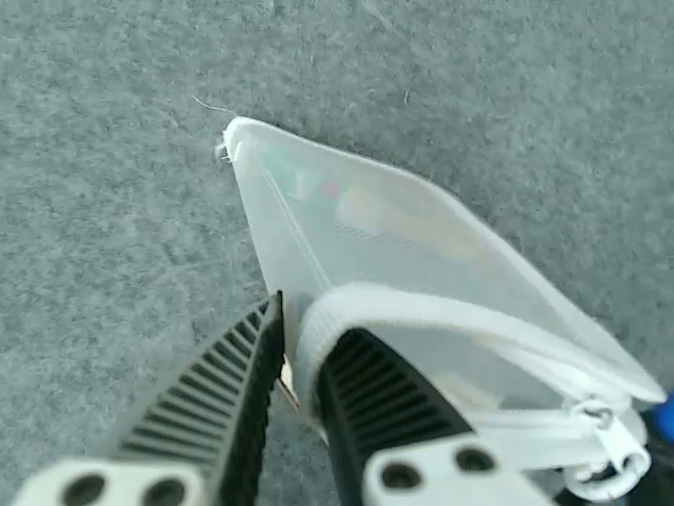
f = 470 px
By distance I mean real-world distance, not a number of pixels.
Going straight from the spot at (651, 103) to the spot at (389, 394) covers 44.7 centimetres.
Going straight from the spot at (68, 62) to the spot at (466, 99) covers 27.7 centimetres.
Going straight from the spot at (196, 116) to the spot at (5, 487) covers 24.6 centimetres.
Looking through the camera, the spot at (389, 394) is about 9.4 centimetres away.
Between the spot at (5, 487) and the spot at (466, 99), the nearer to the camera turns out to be the spot at (5, 487).
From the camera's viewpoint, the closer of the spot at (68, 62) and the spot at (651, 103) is the spot at (68, 62).
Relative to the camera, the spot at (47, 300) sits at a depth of 28.1 centimetres.
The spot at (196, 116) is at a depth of 31.4 centimetres.
